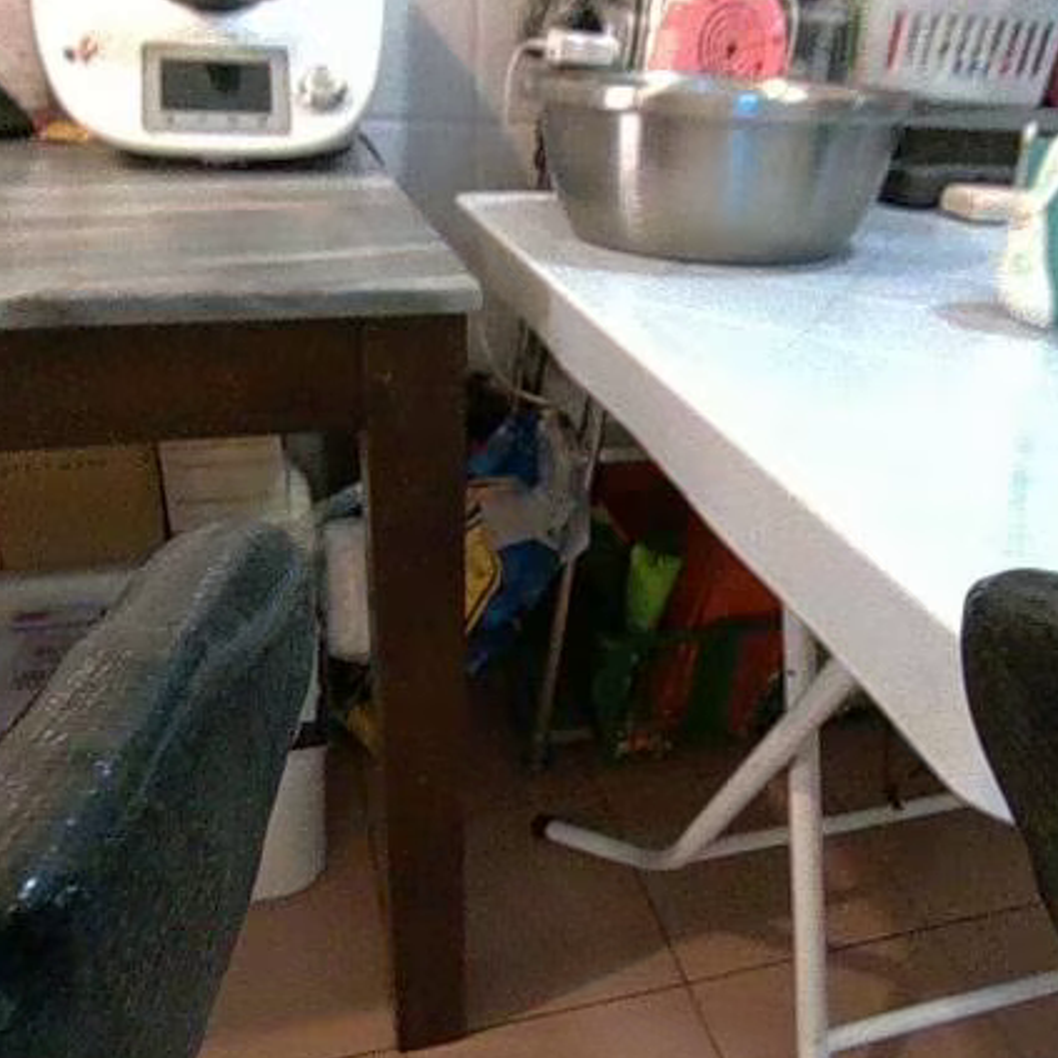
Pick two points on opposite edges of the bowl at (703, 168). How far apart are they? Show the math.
True size ≈ 22.1 cm
Edges: (549, 157), (880, 181)
Size in the image = √((880 - 549)² + (181 - 157)²) = 332 px
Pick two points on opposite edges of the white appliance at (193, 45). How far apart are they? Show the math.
True size ≈ 27.5 cm
Edges: (38, 45), (378, 45)
Size in the image = 378 - 38 = 340 px
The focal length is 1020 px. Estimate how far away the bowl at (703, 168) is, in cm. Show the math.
Depth = focal length · true size / size in the image = 1020 · 22.1 / 332 = 67.9 cm
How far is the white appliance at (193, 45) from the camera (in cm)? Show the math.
Depth = focal length · true size / size in the image = 1020 · 27.5 / 340 = 82.5 cm
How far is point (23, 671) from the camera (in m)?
0.96
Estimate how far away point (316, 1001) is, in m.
0.97
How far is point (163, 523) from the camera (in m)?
1.10
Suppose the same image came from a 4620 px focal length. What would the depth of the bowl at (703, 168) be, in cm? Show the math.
Depth = focal length · true size / size in the image = 4620 · 22.1 / 332 = 307.5 cm
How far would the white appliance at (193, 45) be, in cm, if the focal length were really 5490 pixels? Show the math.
Depth = focal length · true size / size in the image = 5490 · 27.5 / 340 = 444.0 cm
